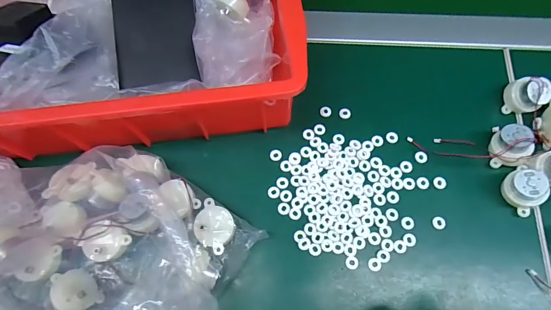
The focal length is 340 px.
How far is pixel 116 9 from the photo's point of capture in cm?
30.4

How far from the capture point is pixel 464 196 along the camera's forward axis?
0.297 meters

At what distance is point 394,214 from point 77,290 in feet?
0.854

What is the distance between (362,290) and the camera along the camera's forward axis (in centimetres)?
27.6

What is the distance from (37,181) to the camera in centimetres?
30.9

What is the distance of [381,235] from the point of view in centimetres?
28.7

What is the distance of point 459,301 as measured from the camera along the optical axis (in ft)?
0.889

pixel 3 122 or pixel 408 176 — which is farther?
pixel 408 176

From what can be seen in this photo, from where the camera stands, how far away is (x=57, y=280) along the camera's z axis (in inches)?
9.87

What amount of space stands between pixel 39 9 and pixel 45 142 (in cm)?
11.4

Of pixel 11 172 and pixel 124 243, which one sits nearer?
pixel 124 243

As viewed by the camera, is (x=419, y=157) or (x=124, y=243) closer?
(x=124, y=243)

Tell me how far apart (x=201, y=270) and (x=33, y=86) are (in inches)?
7.32

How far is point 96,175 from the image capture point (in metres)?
0.280

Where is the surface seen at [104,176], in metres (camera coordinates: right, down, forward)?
(-0.143, 0.018, 0.283)

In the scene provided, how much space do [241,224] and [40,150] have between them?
0.204m

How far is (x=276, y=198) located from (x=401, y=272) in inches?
4.76

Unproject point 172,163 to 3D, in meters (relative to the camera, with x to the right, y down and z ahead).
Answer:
(-0.096, 0.008, 0.315)

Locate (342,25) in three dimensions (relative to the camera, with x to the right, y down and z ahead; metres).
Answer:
(0.072, -0.139, 0.361)

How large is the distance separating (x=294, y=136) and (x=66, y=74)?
0.195 metres

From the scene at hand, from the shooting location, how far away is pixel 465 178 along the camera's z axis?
0.991ft
